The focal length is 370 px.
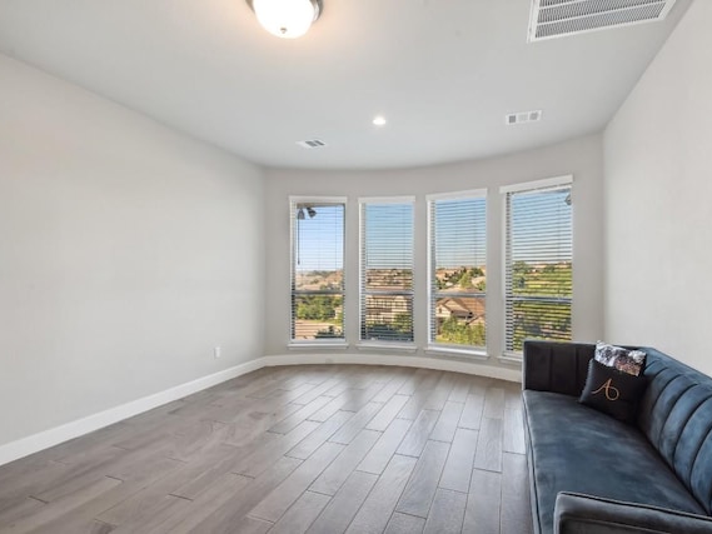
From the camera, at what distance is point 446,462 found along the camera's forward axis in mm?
2658

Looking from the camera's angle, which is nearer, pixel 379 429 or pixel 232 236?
pixel 379 429

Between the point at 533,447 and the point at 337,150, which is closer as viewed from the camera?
the point at 533,447

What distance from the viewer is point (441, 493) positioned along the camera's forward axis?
2286 mm

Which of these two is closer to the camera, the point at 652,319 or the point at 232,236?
the point at 652,319

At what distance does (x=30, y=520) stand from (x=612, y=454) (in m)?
3.04

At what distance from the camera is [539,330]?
442cm

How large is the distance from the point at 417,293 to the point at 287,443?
2.92m

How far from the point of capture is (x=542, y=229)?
4436 millimetres

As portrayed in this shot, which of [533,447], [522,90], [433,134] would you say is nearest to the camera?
[533,447]

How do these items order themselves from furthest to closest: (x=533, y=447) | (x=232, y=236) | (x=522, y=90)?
(x=232, y=236) > (x=522, y=90) > (x=533, y=447)

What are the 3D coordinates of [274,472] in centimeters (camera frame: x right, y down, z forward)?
(-55, 139, 255)

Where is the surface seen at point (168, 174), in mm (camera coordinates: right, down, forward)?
(-1968, -973, 3994)

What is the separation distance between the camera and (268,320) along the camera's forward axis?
5.52m

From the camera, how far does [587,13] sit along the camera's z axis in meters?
2.11

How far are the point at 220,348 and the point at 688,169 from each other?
15.4 feet

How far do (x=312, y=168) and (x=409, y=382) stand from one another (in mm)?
3238

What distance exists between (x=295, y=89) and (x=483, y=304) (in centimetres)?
344

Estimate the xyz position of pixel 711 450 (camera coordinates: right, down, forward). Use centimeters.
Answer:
(137, 71, 141)

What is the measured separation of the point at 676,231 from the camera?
7.63 feet

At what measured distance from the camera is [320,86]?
305 centimetres

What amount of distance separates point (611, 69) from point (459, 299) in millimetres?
3089

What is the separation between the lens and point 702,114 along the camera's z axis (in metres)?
2.00
